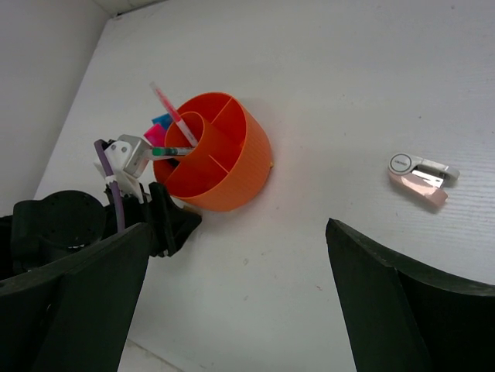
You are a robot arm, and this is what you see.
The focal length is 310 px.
How much more must the gripper move forward for its fingers to be level with the orange organizer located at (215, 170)? Give it in cm.
Answer:
19.0
How far do the fingertips need to slide left or right to match up with the orange organizer? Give it in cm. Count right as positive.
Answer:
-3.7
